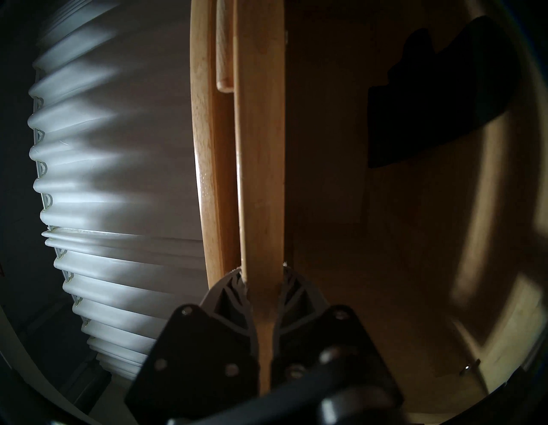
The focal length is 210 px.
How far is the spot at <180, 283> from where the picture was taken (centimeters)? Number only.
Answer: 110.3
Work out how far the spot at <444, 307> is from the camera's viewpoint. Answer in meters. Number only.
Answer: 0.165
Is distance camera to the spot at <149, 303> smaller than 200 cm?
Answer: yep
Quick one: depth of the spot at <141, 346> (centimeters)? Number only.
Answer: 133.8
